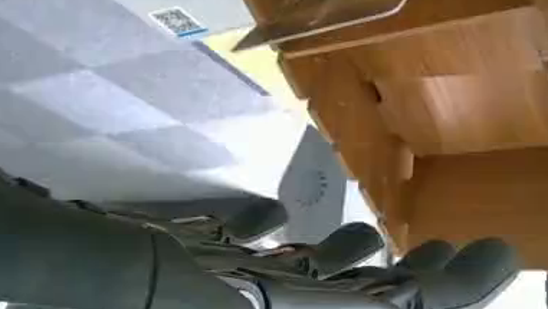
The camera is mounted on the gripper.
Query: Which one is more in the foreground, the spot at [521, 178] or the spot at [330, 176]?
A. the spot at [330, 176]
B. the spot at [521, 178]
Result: B
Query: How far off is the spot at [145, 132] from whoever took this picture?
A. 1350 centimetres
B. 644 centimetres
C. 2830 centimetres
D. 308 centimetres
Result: D
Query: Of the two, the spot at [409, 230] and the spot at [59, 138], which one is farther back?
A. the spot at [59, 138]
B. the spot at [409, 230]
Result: A
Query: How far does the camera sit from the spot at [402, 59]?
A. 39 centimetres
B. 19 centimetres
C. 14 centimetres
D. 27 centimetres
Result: D
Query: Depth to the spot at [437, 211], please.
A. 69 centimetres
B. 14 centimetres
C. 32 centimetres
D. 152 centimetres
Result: C
